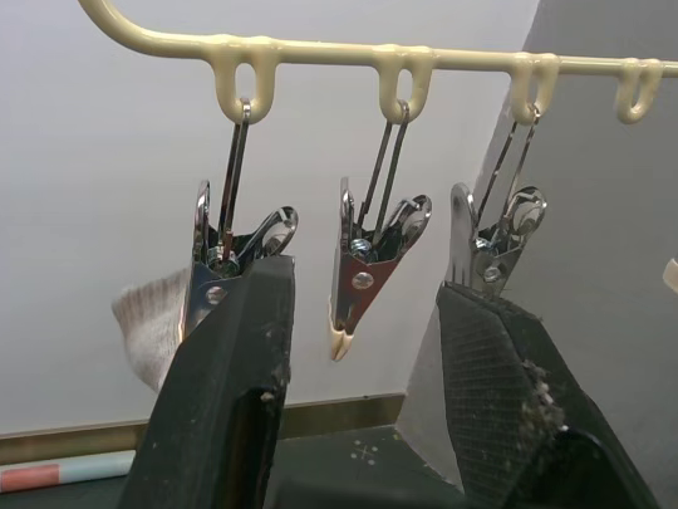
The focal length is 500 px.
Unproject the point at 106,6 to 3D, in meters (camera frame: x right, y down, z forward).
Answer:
(-0.070, -0.074, 0.146)

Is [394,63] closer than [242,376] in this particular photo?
No

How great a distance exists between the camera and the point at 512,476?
0.067m

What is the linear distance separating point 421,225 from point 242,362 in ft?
0.454

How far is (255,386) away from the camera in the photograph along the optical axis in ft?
0.207

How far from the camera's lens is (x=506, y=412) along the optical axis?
7.2 cm

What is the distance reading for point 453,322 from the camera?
9.8 cm

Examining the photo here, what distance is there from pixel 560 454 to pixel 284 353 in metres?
0.039

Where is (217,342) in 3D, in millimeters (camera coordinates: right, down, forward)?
(-18, 13, 72)

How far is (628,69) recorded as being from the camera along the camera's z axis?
16.7cm

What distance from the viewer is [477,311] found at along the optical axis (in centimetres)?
8.9

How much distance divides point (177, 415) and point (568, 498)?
0.051 metres

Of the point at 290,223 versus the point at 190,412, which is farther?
the point at 290,223

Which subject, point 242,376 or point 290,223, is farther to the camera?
point 290,223

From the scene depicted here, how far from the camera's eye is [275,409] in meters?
0.064

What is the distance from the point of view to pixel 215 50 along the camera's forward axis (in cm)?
16.0

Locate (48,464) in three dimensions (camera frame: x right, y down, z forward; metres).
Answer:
(-0.531, 0.383, 0.876)

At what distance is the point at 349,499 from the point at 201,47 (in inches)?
5.95

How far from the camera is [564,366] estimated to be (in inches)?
2.87

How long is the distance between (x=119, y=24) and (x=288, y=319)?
0.124 m
